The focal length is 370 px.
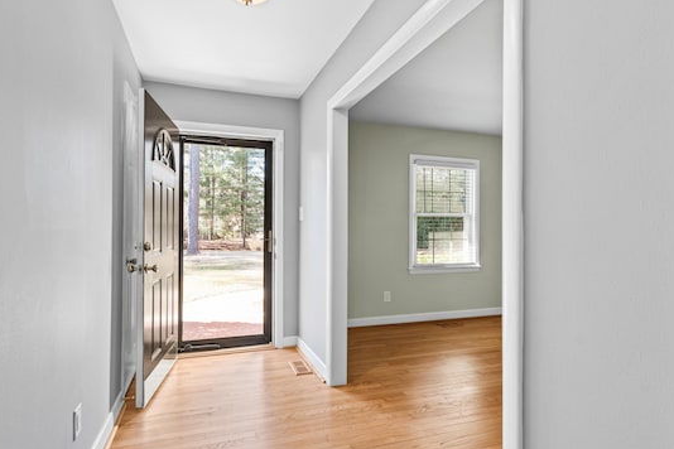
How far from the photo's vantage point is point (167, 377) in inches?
117

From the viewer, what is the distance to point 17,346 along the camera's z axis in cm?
112

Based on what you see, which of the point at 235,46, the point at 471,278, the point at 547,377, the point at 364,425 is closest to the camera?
the point at 547,377

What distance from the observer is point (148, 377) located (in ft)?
8.44

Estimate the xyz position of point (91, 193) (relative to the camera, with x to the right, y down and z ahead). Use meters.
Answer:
(-1.26, -0.16, 1.85)

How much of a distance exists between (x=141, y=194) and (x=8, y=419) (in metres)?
1.58

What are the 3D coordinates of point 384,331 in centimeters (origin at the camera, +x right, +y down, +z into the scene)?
(56, 128, 448)

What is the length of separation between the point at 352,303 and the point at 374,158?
6.13 ft

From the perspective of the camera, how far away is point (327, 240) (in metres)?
2.98

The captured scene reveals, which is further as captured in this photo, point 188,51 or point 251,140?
point 251,140

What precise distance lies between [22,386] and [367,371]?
2.50 m

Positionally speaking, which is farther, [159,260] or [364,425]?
[159,260]

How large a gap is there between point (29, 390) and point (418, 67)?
10.1ft

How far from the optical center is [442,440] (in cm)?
217

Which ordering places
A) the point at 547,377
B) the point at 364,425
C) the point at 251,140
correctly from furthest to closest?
the point at 251,140, the point at 364,425, the point at 547,377

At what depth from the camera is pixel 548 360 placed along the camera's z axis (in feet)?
3.52

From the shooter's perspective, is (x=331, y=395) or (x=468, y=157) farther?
(x=468, y=157)

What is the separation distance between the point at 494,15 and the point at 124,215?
2.79 metres

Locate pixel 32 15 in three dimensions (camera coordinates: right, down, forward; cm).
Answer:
(-103, -71, 120)

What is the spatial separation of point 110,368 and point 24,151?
160 centimetres

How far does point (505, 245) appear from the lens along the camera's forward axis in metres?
1.20

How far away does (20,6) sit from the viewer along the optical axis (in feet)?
3.69

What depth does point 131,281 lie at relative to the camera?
2.77 meters
